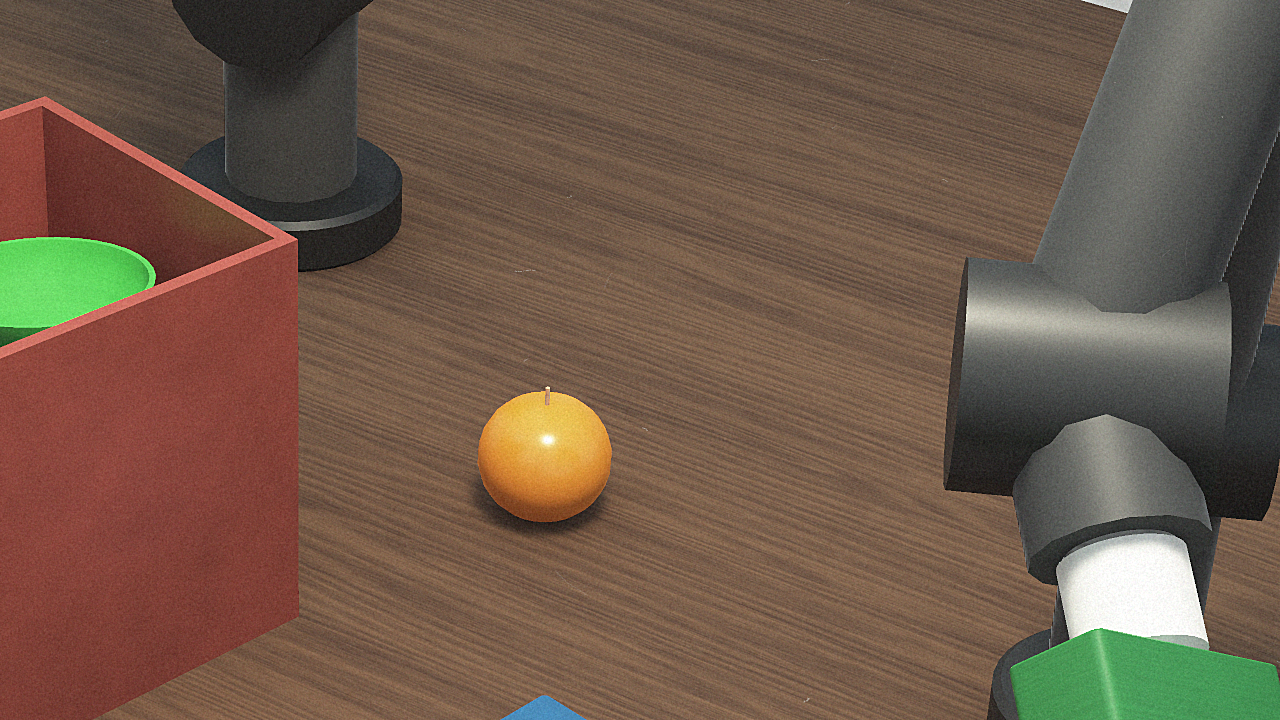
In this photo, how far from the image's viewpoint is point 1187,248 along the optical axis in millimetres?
1158

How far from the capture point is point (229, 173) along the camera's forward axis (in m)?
1.909

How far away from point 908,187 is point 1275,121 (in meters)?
0.866

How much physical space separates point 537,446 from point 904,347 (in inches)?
12.32

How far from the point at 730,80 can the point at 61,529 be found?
84.4cm

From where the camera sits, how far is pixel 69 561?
1.444 metres

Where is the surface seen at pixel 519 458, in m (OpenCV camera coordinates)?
(-0.064, 0.052, 1.630)

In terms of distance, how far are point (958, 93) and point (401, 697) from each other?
801 mm

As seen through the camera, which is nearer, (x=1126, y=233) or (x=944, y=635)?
(x=1126, y=233)

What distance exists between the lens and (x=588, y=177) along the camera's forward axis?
2.020 meters

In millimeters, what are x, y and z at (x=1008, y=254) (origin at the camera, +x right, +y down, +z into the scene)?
(234, -67, 1960)

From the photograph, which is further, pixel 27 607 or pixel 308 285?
pixel 308 285

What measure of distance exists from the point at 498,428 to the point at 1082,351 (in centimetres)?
55.1

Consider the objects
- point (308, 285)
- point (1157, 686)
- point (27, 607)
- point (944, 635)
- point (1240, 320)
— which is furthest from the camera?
point (308, 285)

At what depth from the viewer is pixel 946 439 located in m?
1.217

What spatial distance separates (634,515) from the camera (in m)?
1.680

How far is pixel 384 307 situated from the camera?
1.859 meters

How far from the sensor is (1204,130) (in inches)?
45.43

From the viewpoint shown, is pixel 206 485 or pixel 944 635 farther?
pixel 944 635

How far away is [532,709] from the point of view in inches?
60.02

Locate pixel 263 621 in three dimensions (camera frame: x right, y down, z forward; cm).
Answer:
(-19.1, 13.2, 156.4)

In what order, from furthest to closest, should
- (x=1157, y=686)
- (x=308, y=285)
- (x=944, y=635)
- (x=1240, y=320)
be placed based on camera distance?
(x=308, y=285)
(x=944, y=635)
(x=1240, y=320)
(x=1157, y=686)
